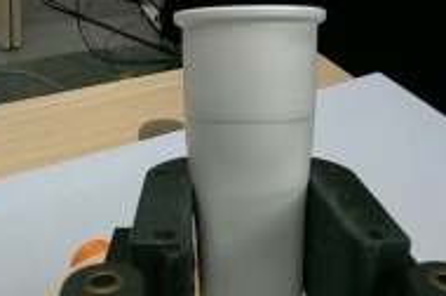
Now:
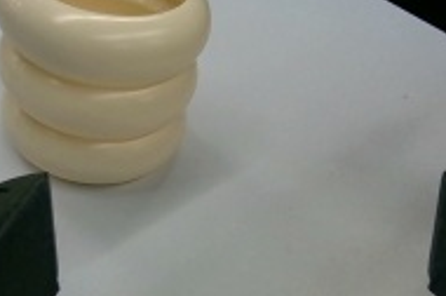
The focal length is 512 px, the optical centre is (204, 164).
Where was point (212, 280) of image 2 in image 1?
out of view
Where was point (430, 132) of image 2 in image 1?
out of view
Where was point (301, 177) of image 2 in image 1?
out of view
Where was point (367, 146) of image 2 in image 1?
out of view
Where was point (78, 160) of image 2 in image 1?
out of view
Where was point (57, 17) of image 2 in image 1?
out of view
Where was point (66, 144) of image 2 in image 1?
out of view
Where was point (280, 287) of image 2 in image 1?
out of view
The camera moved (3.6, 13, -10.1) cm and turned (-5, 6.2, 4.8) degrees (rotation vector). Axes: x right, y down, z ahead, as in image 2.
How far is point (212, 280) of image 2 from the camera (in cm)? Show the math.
Same point in image 1: out of view, so can't triangulate
Depth ≈ 25.6 cm
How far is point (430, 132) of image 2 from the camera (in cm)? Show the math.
Same point in image 1: out of view, so can't triangulate
Depth ≈ 39.3 cm
